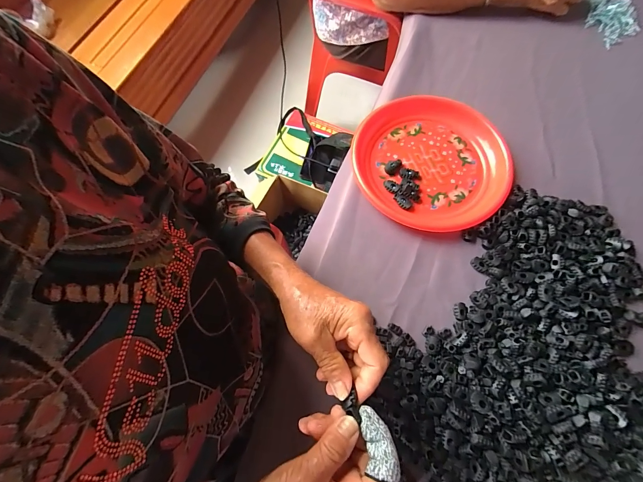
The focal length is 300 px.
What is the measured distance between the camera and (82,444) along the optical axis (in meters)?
0.154

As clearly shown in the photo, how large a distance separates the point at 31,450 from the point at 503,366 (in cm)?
38.2

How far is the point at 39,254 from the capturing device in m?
0.143

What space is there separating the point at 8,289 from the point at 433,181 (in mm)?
456

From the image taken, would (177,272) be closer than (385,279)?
Yes

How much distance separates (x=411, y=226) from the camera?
1.343 feet

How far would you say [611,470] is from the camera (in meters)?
0.306

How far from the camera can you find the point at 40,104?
164mm

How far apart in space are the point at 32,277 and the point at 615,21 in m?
0.893

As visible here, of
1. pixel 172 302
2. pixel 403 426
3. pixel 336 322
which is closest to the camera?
pixel 172 302

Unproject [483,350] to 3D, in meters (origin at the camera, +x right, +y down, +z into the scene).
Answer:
(0.189, 0.128, 0.355)

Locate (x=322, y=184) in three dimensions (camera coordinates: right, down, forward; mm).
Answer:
(3, -176, 949)

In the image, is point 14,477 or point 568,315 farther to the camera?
point 568,315

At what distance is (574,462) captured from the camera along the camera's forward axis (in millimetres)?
295

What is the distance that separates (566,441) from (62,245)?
449 millimetres

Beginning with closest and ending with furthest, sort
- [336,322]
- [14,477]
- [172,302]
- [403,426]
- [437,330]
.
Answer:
[14,477] < [172,302] < [336,322] < [403,426] < [437,330]

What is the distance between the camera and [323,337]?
0.805ft

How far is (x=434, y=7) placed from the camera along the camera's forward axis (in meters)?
0.576

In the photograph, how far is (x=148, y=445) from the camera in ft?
0.628

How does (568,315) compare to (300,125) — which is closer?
(568,315)

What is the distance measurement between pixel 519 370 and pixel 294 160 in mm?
827

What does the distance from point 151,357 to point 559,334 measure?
0.424 m

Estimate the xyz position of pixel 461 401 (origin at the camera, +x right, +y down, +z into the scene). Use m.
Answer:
(0.150, 0.172, 0.326)
